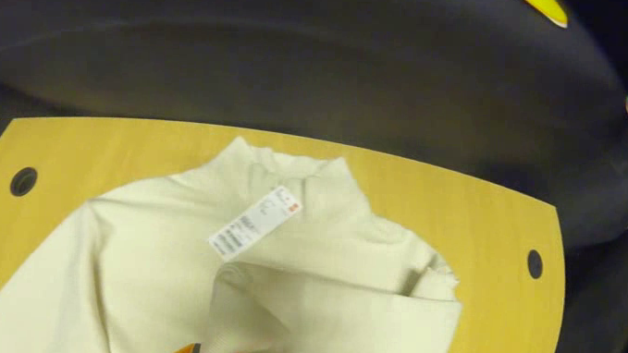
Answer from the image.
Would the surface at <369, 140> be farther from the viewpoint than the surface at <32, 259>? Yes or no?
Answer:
yes
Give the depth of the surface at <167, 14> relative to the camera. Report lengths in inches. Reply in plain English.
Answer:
The surface at <167, 14> sits about 10.3 inches away.
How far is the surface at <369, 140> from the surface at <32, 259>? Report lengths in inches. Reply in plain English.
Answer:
Approximately 20.5 inches.
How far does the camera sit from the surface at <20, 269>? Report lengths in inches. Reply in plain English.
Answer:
Approximately 8.8 inches.
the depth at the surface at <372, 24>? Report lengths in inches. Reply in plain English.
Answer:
Approximately 11.8 inches.
